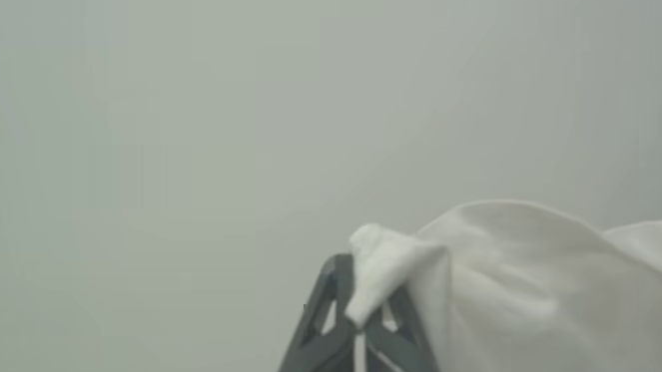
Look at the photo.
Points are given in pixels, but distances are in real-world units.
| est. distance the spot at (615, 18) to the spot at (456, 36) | 9.9 inches |
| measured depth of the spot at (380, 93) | 23.6 inches |
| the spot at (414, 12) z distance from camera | 25.0 inches |
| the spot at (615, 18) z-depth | 26.7 inches |
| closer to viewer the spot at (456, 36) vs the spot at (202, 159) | the spot at (202, 159) |
